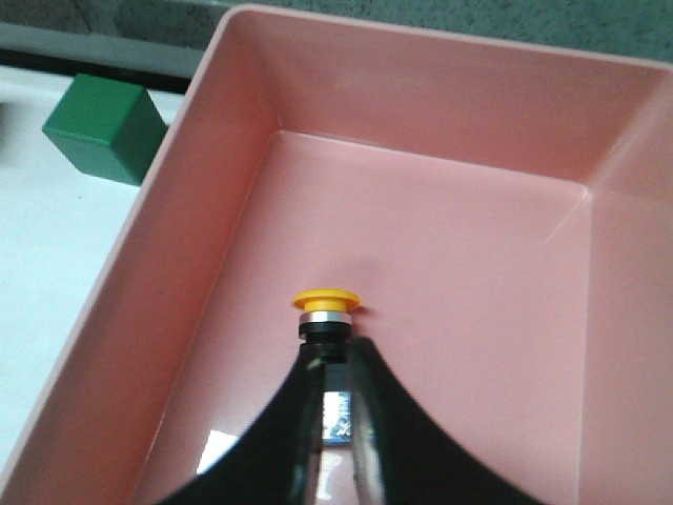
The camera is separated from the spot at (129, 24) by 32.1 centimetres.
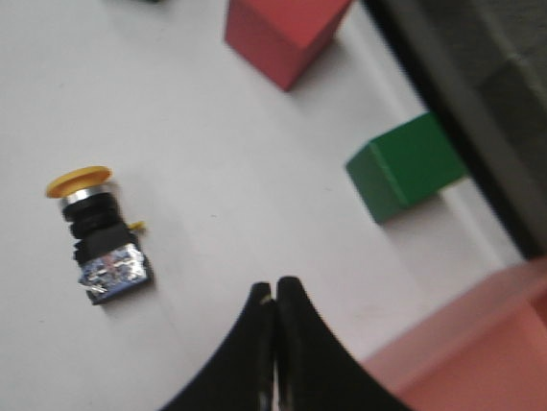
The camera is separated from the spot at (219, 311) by 29.2 centimetres.
